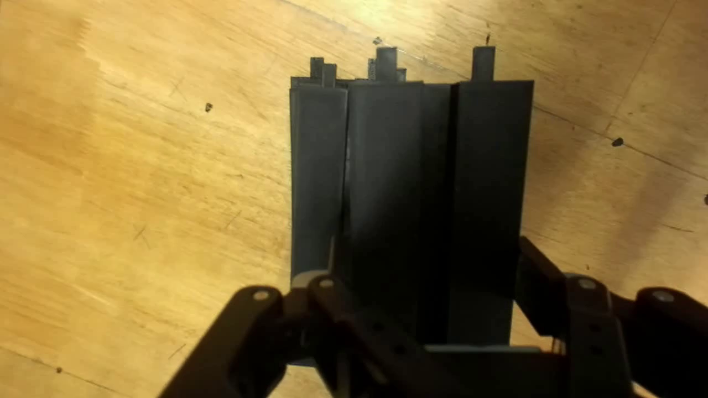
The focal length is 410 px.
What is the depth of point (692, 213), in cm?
25.4
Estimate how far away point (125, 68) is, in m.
0.254
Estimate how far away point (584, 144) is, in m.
0.249
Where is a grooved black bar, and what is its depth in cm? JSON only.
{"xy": [493, 101], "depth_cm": 13.6}
